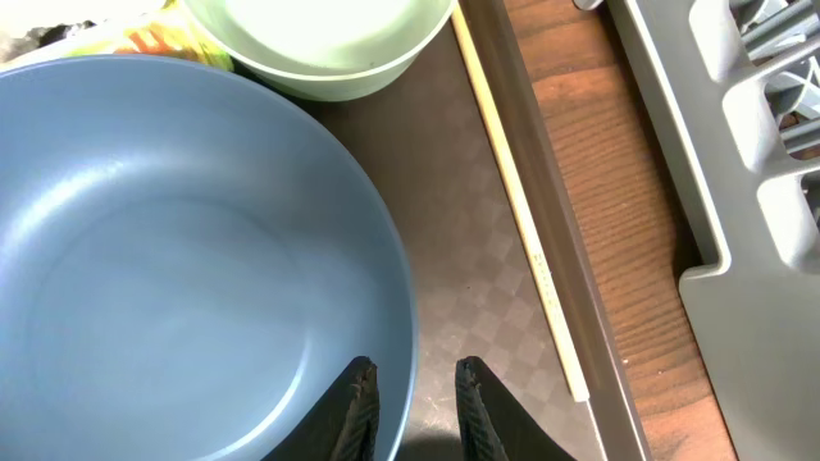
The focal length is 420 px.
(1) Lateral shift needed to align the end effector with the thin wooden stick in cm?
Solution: 6.8 centimetres to the right
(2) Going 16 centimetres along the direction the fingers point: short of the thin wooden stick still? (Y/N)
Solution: N
